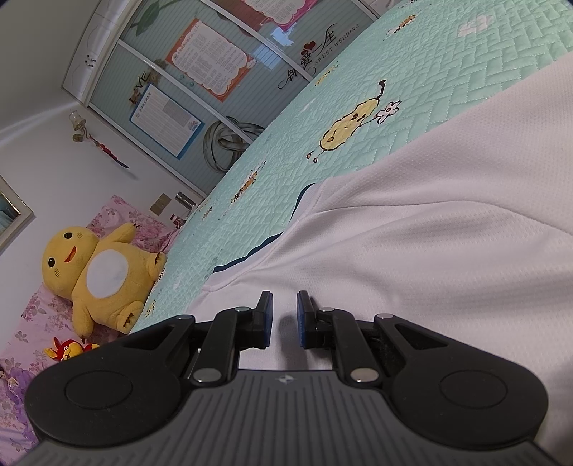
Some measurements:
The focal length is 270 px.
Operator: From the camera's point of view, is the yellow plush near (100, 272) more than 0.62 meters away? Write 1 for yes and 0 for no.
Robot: 1
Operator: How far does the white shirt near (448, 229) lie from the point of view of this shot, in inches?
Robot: 3.9 inches from the camera.
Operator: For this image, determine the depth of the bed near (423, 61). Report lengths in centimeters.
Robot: I'd estimate 22.1 centimeters.
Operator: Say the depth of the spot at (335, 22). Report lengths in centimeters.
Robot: Looks like 136.1 centimeters.
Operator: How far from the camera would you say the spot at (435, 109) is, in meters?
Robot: The camera is 0.154 meters from the spot at (435, 109).
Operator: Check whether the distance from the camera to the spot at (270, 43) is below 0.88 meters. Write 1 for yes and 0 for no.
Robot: 0
